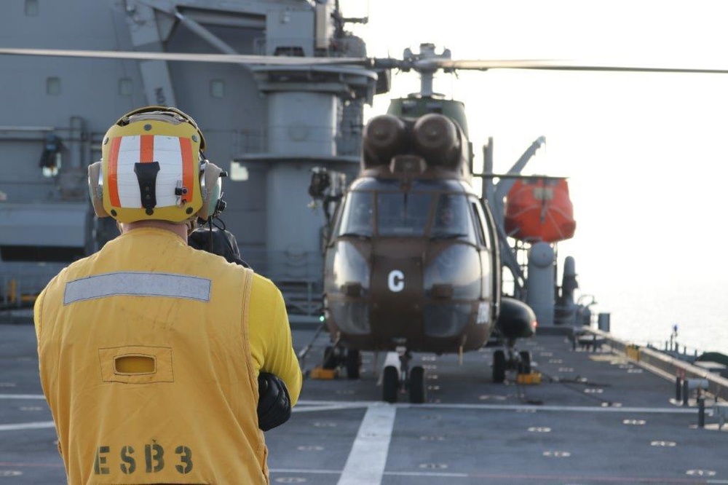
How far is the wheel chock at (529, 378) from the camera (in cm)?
1651.6
